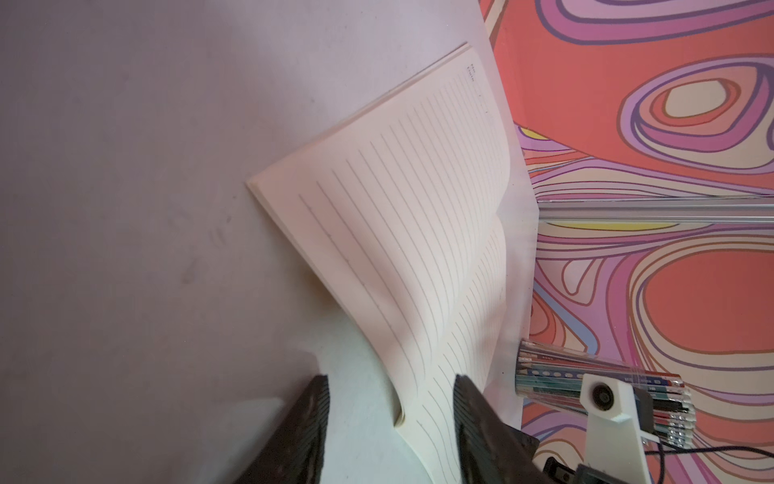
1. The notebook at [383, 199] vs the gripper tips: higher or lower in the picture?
The notebook at [383, 199] is higher in the picture.
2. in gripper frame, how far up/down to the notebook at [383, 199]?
Go 4.9 centimeters up.
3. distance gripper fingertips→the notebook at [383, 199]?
7.0 centimeters, roughly.
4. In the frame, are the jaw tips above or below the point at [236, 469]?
In the frame, the jaw tips are above the point at [236, 469].
